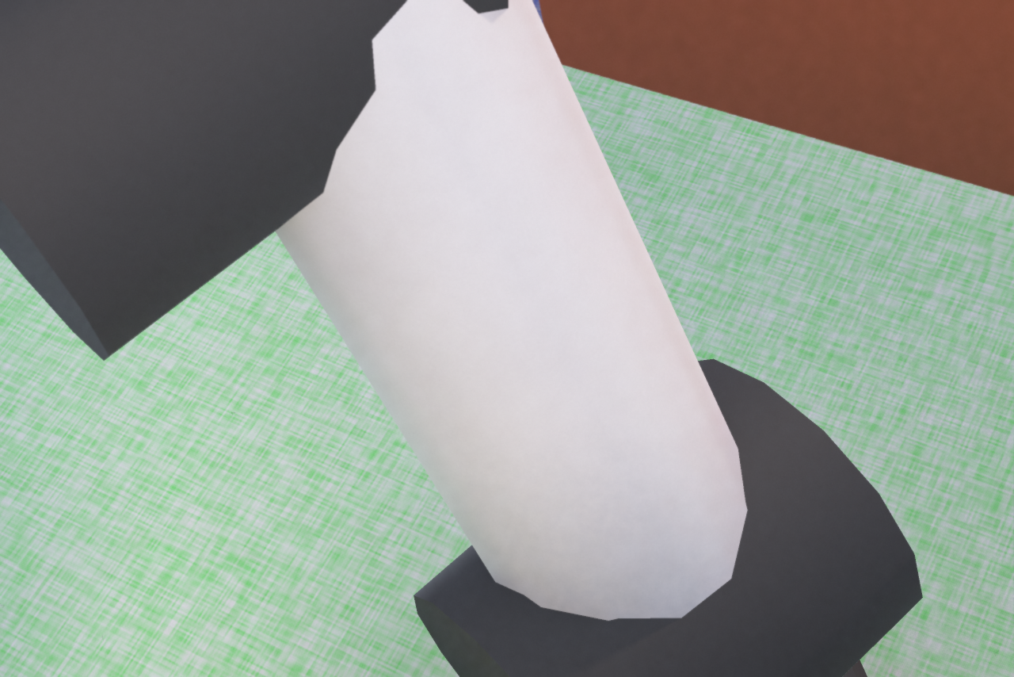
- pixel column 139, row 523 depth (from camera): 60 centimetres
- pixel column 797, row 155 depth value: 64 centimetres
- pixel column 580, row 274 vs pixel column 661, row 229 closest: pixel column 580, row 274
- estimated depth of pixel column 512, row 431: 33 centimetres
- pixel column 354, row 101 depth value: 28 centimetres
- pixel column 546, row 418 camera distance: 33 centimetres
